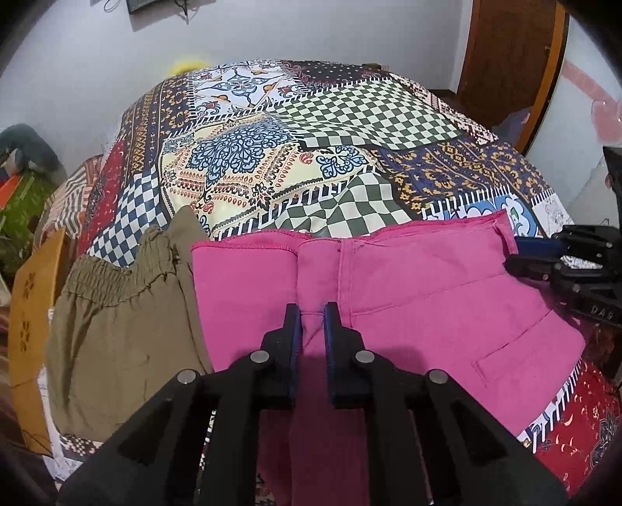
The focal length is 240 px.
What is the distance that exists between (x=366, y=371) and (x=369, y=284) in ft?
0.218

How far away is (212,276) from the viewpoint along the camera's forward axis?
124 mm

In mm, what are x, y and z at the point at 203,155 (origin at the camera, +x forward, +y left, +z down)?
(250, 131, -114)

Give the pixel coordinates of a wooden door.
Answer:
(505, 58)

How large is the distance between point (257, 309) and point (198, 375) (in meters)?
0.055

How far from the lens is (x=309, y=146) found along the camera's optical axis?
0.765 ft

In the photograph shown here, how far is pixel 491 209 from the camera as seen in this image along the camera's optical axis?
0.199 metres

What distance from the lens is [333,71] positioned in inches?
15.10

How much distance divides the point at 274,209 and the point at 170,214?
133 mm

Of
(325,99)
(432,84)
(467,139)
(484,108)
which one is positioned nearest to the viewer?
(467,139)

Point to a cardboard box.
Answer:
(27, 311)

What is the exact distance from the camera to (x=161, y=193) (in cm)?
24.3

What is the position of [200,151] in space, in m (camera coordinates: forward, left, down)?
(0.251, 0.136, -0.121)

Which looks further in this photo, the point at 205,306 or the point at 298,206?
the point at 298,206

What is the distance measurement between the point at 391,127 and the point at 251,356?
0.351 m

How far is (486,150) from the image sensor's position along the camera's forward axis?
265mm

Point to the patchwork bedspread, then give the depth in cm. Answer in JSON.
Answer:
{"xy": [311, 128], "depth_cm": 26.2}

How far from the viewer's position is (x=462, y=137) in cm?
28.8

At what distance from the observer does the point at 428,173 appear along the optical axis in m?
0.229

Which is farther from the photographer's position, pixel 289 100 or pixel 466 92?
pixel 466 92
